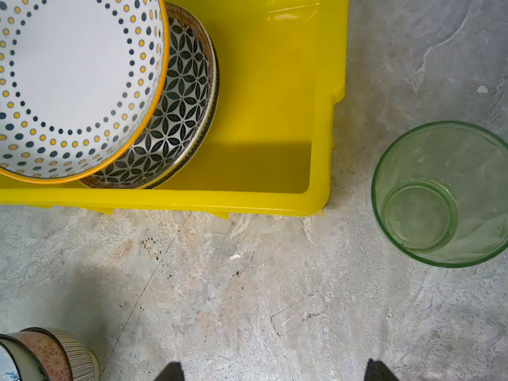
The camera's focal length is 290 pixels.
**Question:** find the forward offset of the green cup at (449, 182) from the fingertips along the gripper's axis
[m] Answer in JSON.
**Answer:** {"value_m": 0.16}

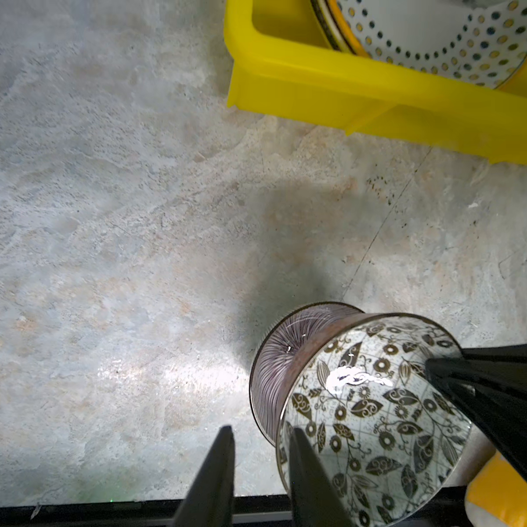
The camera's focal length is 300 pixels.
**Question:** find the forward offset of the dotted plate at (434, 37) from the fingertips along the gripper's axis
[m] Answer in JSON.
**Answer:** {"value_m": 0.22}

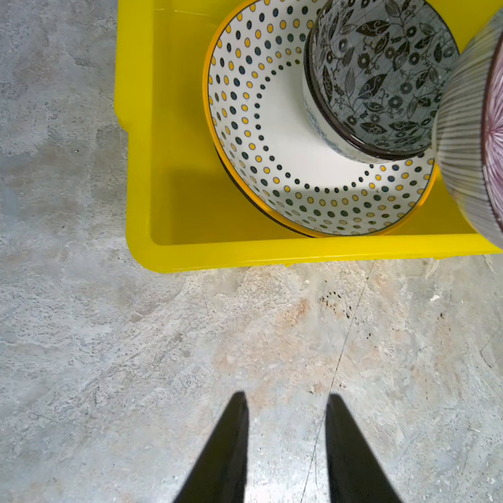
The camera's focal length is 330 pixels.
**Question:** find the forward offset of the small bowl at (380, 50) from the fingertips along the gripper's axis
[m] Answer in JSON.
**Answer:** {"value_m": 0.23}

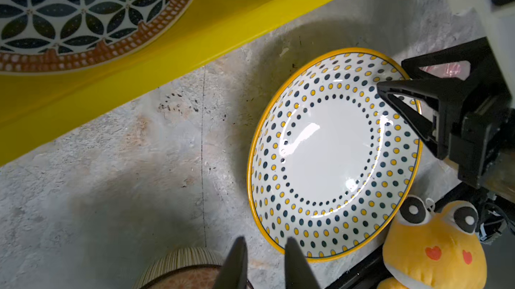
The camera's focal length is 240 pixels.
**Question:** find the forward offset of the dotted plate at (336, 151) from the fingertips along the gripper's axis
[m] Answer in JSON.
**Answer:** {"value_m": 0.16}

